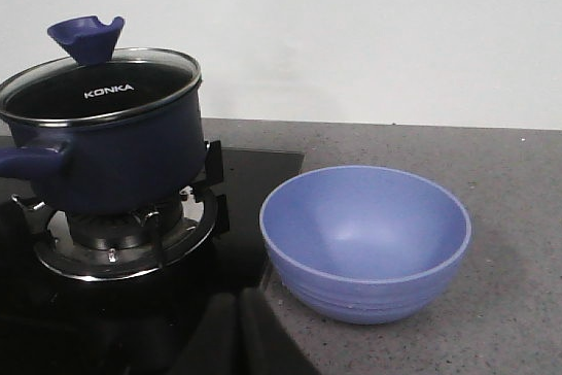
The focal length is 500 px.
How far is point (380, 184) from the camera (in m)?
0.430
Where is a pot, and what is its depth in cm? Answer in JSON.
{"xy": [108, 135], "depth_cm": 37.1}
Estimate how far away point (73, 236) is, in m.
0.466
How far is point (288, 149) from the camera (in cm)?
62.5
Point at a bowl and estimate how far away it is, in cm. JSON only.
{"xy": [366, 242], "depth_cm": 43.5}
